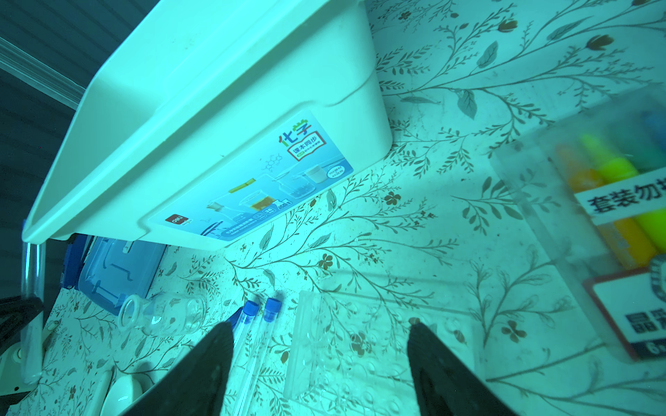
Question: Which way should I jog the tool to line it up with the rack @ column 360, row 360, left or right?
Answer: Right.

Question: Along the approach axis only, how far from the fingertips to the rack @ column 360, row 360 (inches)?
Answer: 2.2 in.

